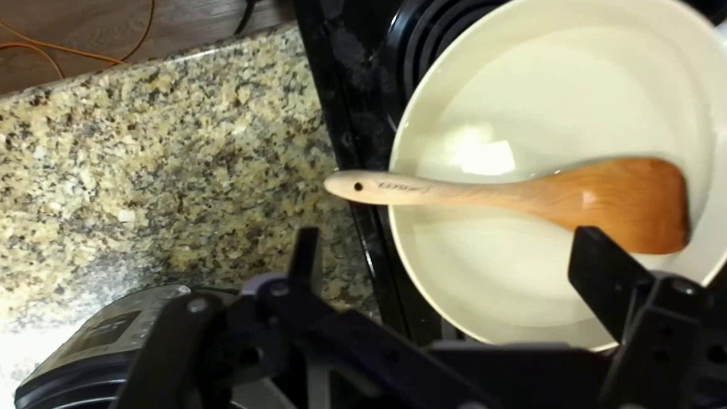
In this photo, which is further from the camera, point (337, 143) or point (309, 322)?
point (337, 143)

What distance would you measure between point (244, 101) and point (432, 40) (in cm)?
18.0

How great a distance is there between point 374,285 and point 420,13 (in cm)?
23.5

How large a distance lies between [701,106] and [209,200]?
43.7 cm

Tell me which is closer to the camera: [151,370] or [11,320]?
[151,370]

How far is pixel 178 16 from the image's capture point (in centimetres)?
119.3

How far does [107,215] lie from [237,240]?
12.5cm

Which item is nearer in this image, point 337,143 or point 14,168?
point 337,143

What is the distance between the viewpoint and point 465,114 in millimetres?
373

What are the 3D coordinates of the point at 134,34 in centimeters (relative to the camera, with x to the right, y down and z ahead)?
(-59.4, -44.1, 119.5)

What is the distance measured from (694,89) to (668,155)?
5.5cm

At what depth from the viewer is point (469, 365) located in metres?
0.09

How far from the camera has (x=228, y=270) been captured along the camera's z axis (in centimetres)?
46.8

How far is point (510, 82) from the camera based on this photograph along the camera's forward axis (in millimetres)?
369

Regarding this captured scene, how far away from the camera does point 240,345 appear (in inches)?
4.38

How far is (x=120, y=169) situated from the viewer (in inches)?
17.19

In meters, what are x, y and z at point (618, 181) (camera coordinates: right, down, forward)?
(0.210, -0.019, 0.381)

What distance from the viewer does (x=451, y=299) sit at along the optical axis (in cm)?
38.7

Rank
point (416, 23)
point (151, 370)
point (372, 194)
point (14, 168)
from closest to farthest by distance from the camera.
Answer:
1. point (151, 370)
2. point (372, 194)
3. point (416, 23)
4. point (14, 168)

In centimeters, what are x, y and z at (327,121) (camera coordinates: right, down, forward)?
(-3.0, -6.8, 37.9)

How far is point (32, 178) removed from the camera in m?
0.43

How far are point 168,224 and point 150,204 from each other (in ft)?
0.08

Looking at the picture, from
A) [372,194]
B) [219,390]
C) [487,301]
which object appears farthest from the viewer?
[487,301]
